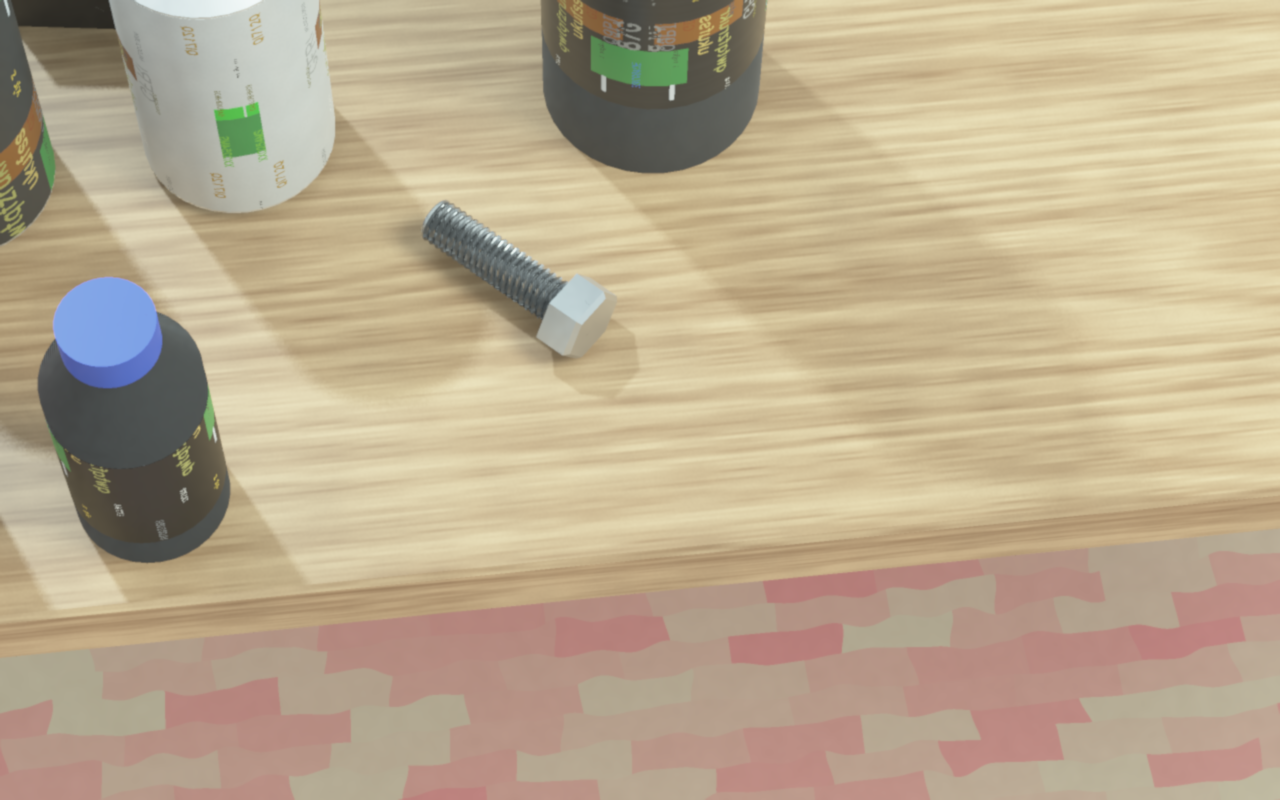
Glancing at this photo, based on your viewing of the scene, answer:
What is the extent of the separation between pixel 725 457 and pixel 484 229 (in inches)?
4.38

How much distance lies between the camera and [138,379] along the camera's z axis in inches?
35.52

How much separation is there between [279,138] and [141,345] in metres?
0.14

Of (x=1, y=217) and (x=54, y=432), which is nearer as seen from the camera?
(x=54, y=432)

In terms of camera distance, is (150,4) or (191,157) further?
(191,157)

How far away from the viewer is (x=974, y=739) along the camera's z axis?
180.8cm

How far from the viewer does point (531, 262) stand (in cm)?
101.5

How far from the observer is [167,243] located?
1.04 metres

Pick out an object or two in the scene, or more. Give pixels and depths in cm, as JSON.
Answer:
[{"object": "bolt", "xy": [524, 280], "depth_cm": 101.2}]

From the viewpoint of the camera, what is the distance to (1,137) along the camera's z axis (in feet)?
3.24

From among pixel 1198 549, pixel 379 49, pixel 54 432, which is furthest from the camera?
pixel 1198 549

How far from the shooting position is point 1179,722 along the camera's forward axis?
1815mm

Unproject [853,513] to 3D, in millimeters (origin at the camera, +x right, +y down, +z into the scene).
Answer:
(69, 37, 994)

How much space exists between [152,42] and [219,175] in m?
0.07

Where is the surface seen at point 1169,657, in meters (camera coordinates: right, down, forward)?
(0.317, 0.154, 1.835)

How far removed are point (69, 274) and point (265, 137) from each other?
0.09m

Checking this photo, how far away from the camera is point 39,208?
103.6 cm

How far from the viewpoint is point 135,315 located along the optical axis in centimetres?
89.6
